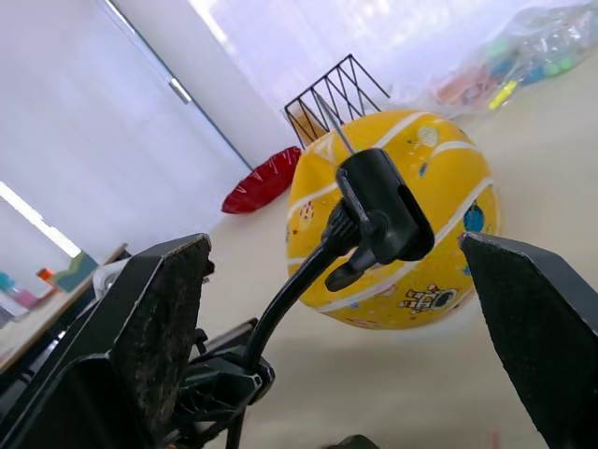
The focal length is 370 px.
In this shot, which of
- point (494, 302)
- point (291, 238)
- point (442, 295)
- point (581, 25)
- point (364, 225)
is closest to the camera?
point (494, 302)

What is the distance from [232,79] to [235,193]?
310mm

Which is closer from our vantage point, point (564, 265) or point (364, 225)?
point (564, 265)

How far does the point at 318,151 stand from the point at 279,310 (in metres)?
0.191

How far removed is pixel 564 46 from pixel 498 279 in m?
0.498

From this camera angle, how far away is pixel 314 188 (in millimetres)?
313

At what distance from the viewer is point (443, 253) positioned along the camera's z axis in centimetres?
21.9

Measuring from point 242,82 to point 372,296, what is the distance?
2.832 feet

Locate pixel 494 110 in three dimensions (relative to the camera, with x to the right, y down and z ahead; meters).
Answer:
(0.250, -0.143, 0.463)

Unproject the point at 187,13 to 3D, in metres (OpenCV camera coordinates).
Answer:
(-0.281, -0.526, 0.912)

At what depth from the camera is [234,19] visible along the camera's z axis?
0.865 m

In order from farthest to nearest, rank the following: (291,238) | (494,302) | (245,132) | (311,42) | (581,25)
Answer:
(245,132) > (311,42) > (581,25) > (291,238) > (494,302)

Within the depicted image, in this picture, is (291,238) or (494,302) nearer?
(494,302)

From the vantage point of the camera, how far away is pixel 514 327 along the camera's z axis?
79 millimetres

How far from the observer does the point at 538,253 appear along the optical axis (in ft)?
0.248

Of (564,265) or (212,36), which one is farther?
(212,36)

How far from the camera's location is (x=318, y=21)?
2.579 feet

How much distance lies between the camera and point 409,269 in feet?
0.724

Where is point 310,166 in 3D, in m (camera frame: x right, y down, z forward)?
(0.010, -0.049, 0.319)

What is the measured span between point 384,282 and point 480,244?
13.9cm

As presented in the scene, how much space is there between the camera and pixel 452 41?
2.287 ft

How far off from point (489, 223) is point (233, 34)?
2.808ft

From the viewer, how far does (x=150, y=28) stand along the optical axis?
0.994 m
